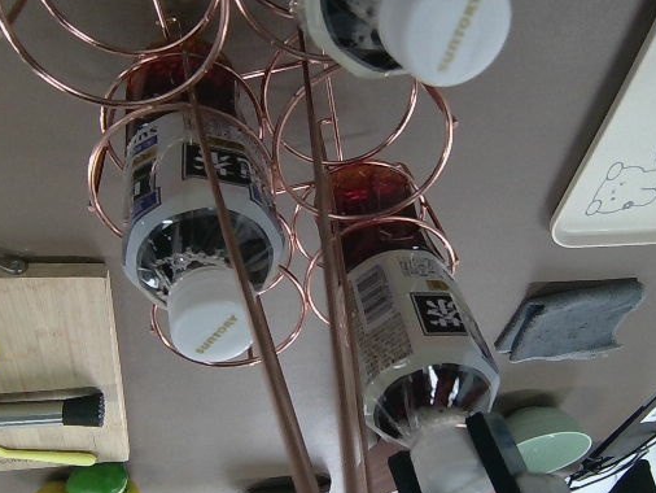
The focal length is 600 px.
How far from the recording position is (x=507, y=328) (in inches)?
25.90

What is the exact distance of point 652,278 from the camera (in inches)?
25.15

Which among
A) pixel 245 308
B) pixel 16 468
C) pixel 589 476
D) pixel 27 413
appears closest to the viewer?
pixel 245 308

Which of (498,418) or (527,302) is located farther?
(527,302)

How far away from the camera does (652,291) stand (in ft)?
2.152

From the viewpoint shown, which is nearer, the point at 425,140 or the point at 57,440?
the point at 425,140

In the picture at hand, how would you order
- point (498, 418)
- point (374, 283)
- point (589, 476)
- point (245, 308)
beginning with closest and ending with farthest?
1. point (245, 308)
2. point (498, 418)
3. point (374, 283)
4. point (589, 476)

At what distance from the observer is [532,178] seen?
499mm

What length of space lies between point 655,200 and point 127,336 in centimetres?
49.4

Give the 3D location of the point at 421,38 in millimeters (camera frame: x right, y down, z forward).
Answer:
(28, -61, 179)

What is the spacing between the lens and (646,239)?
580 millimetres

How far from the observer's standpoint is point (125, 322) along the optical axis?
0.540m

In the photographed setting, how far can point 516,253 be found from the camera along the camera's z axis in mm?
568

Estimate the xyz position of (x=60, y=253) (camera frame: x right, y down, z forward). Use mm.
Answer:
(-209, 6, 467)

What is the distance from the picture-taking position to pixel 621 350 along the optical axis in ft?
2.445

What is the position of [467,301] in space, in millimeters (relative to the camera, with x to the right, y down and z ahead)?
(141, 56, 612)

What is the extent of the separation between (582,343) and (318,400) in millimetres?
310

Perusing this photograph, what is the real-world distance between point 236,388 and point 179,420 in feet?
0.288

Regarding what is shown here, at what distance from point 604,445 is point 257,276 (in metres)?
1.011

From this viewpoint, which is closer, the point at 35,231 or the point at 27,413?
the point at 35,231

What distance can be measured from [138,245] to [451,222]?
329mm

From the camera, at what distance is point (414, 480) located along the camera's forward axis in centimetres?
25.4

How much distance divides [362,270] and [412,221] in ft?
0.133
